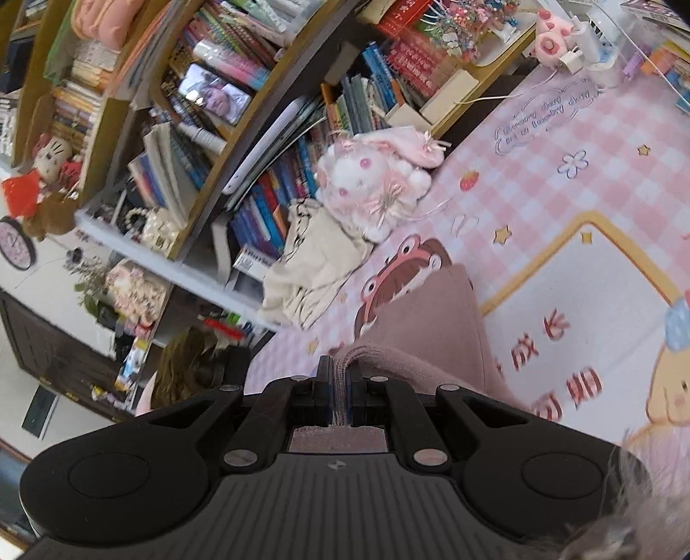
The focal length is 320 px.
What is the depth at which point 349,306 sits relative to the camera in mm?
568

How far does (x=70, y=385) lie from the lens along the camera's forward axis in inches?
68.12

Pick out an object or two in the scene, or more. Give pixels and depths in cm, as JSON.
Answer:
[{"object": "cream crumpled garment", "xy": [311, 263], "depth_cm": 65.3}, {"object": "fluffy pink-white plush toy", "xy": [372, 190], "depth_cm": 51.0}, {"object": "crowded wooden bookshelf", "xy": [242, 129], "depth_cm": 50.7}]

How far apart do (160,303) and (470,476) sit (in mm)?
866

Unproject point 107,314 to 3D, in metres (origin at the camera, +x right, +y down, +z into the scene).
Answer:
(-1.064, 0.149, 1.159)

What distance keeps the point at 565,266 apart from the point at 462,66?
1.439 ft

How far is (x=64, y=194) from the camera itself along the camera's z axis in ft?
1.74

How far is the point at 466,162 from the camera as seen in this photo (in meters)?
0.47

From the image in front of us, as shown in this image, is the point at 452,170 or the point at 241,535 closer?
the point at 241,535

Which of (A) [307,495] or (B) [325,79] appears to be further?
(B) [325,79]

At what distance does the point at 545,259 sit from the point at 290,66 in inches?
19.42

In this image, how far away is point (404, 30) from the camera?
1.452 feet

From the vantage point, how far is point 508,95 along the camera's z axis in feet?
1.39

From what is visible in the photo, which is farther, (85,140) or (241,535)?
(85,140)

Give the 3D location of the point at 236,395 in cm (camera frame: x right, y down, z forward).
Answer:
(-3.0, 3.2, 8.2)

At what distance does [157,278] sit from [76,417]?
7.714 ft

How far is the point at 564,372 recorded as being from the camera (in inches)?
8.32

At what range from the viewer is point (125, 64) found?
0.37m
